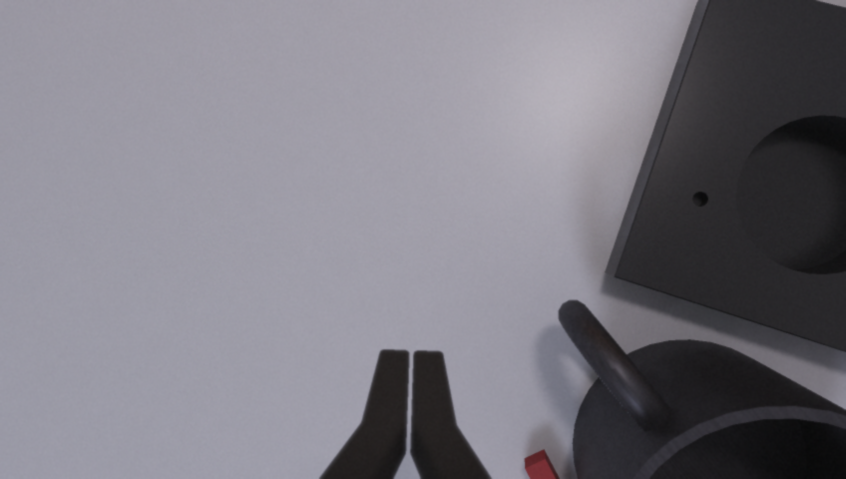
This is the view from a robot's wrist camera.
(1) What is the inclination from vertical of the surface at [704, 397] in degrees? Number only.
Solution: 0
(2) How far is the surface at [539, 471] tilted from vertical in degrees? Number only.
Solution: 90
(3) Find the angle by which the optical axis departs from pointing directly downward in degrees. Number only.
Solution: 9
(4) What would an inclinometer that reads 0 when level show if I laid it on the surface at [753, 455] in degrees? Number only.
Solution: 0
